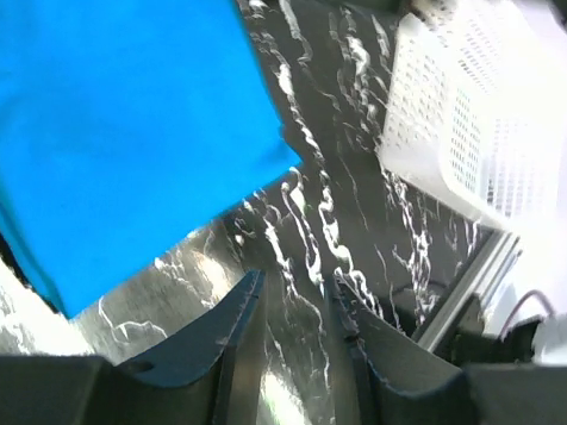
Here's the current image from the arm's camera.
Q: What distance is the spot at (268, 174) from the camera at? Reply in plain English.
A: Looking through the camera, the spot at (268, 174) is about 0.381 m away.
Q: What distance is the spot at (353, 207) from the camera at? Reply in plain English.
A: Looking through the camera, the spot at (353, 207) is about 0.503 m away.
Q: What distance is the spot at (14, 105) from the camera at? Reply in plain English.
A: Looking through the camera, the spot at (14, 105) is about 0.253 m away.
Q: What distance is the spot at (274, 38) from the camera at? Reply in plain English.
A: Looking through the camera, the spot at (274, 38) is about 0.424 m away.
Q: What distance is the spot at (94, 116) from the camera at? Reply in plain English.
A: Looking through the camera, the spot at (94, 116) is about 0.283 m away.
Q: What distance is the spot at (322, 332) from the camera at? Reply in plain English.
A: Looking through the camera, the spot at (322, 332) is about 0.468 m away.
